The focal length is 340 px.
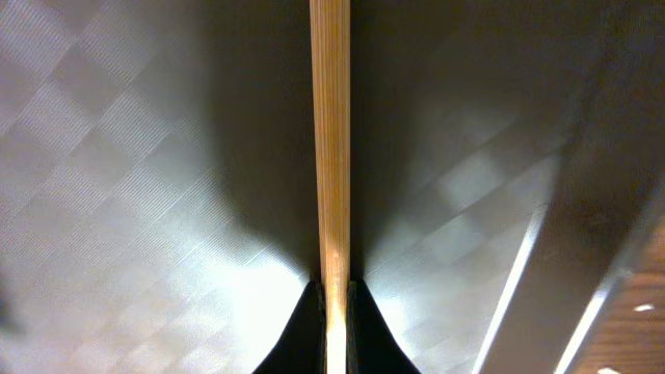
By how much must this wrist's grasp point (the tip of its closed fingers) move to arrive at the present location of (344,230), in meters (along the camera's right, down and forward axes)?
(0.004, -0.023, -0.008)

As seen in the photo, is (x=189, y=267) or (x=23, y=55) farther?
(x=189, y=267)

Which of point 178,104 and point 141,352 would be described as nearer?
point 178,104

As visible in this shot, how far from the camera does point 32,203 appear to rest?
86mm

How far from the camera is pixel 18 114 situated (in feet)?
0.25

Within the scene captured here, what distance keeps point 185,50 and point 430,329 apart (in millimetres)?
103

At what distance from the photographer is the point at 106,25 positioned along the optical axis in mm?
69

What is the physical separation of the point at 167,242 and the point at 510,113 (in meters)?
0.09

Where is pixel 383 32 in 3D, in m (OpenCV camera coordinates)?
(0.011, -0.032, 0.069)

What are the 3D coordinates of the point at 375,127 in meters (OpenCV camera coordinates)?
(0.011, -0.013, 0.078)

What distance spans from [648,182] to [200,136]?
0.11m

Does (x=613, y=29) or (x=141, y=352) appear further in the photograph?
(x=141, y=352)

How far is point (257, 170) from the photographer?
8.3 cm

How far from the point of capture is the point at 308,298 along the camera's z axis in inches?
3.35

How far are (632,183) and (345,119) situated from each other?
0.245 feet

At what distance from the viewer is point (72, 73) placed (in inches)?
2.86

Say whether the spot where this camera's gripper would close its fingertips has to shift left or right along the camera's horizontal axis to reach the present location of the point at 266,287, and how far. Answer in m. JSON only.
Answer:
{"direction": "left", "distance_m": 0.018}

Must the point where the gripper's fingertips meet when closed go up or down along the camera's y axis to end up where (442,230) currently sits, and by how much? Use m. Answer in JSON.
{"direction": "up", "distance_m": 0.023}

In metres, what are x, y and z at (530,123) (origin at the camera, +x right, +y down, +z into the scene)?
(0.047, -0.014, 0.078)

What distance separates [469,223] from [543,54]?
4.3 cm

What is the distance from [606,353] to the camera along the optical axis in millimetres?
112

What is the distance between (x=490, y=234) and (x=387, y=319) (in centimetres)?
4.0

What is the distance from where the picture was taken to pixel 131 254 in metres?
0.09

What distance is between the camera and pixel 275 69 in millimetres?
72

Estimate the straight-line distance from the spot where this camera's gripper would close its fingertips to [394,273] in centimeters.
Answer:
2.1
